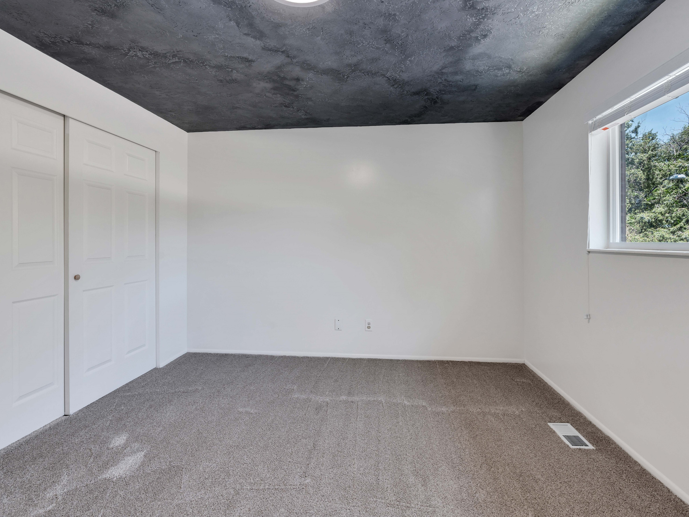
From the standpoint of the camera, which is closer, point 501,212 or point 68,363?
point 68,363

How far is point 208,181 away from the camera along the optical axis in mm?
3646

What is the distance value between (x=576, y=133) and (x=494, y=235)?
46.6 inches

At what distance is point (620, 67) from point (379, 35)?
1429 millimetres

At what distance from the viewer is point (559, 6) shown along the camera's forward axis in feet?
5.68

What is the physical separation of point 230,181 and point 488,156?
8.95ft

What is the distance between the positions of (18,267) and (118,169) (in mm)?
1082

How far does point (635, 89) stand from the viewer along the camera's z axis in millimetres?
1809

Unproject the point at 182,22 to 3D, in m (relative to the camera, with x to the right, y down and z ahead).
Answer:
(-0.91, -1.33, 1.87)

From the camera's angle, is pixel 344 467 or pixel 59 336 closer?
pixel 344 467

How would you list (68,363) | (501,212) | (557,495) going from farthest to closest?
(501,212) → (68,363) → (557,495)

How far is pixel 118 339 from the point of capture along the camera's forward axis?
2.75 metres

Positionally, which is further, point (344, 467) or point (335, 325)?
point (335, 325)

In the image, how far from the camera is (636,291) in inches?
72.5

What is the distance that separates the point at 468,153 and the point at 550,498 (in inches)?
113

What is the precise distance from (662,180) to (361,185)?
232 cm

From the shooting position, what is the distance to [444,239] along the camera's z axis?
342cm

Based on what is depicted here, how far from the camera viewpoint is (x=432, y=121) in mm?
3361

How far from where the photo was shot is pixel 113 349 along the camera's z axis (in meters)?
2.69

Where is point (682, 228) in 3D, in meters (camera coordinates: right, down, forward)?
(1.70, -0.15, 1.68)

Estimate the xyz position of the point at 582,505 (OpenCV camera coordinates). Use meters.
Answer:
(1.09, 1.13, 1.52)

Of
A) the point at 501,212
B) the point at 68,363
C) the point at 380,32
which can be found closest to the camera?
the point at 380,32

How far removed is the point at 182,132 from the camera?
3575 millimetres
